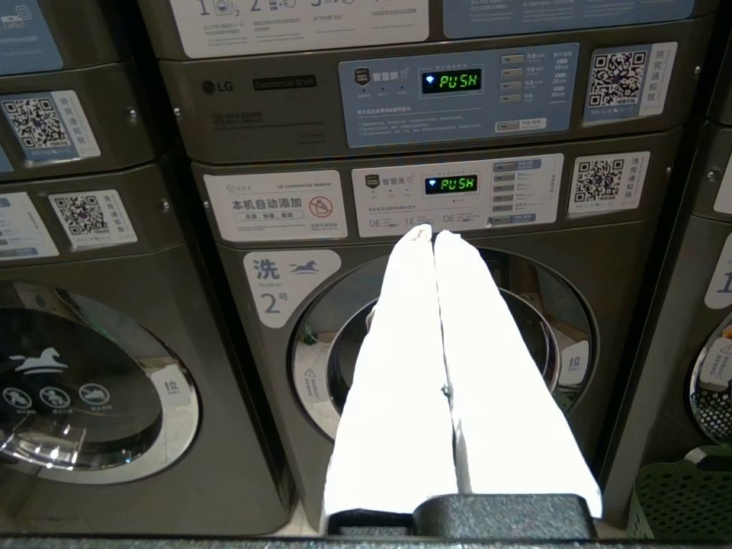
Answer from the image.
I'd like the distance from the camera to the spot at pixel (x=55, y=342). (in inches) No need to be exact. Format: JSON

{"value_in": 36}

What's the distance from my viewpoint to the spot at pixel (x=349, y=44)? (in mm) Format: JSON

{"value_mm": 578}

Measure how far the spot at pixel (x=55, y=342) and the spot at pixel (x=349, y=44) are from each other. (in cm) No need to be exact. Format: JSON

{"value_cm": 73}

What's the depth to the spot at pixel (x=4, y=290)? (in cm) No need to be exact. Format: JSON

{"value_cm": 83}

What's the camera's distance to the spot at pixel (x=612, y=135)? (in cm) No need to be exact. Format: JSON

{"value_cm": 64}

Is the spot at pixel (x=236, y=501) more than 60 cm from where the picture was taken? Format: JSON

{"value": true}

